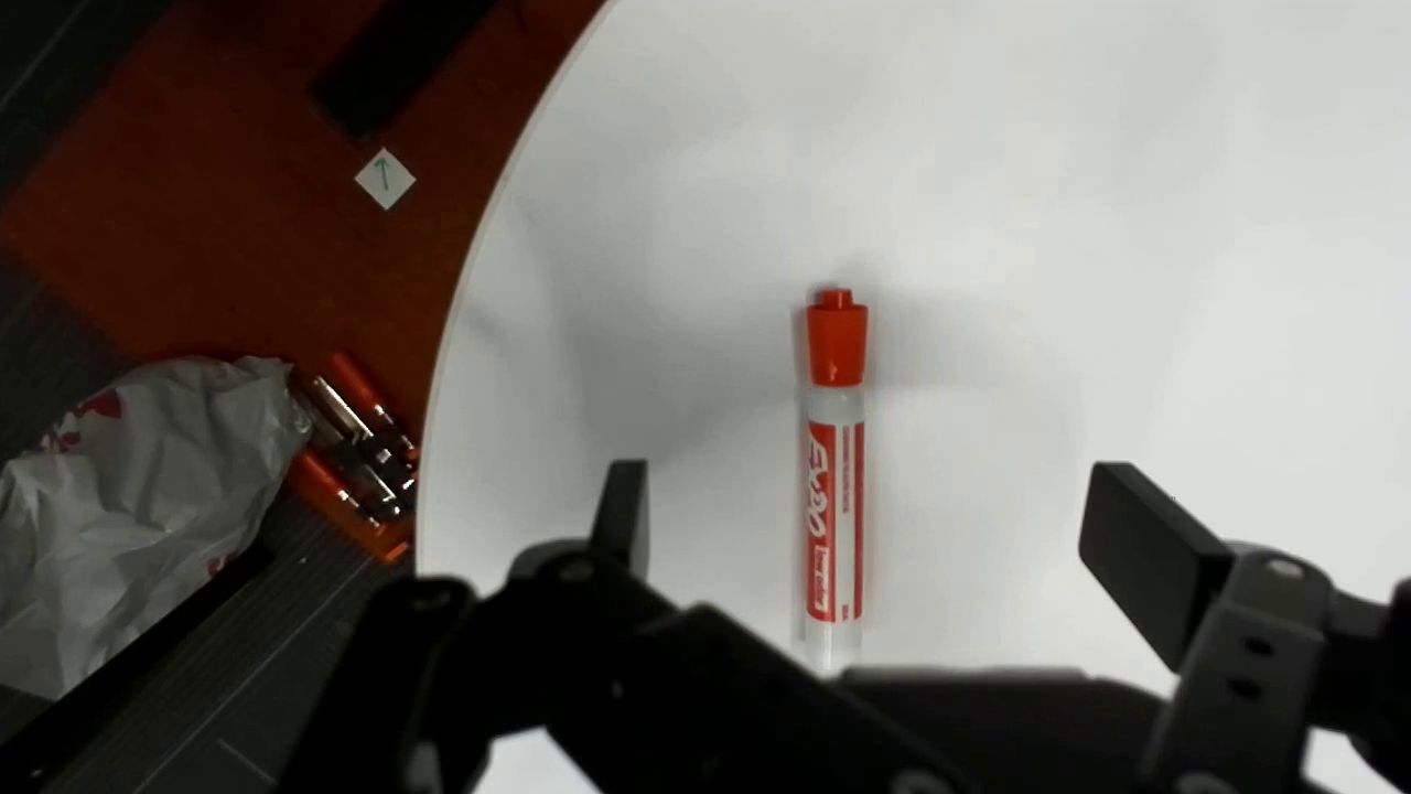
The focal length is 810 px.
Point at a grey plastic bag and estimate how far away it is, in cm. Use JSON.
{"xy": [142, 497], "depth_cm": 76.2}
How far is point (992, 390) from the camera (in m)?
0.25
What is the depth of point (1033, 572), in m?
0.27
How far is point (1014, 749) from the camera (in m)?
0.08
